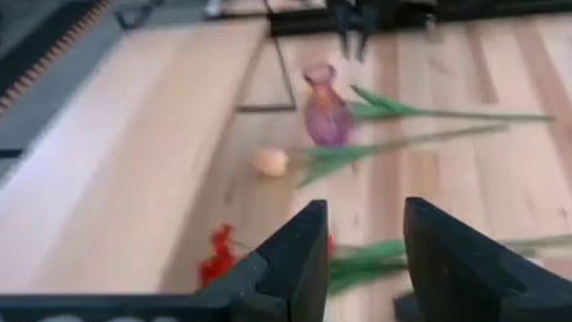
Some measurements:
[request] Distance, the spot at pixel column 296, row 12 to the spot at pixel column 335, row 196?
(1) 441 millimeters
(2) 158 millimeters
(3) 94 millimeters
(4) 264 millimeters
[reply] (1) 441 millimeters
[request] Tell me the distance from the viewpoint to the spot at pixel column 296, row 12.
(1) 408 millimeters
(2) 783 millimeters
[reply] (2) 783 millimeters
[request] Is the spot at pixel column 219, row 199 in front of the spot at pixel column 38, row 17, as seen from the camera?
(1) No
(2) Yes
[reply] (2) Yes
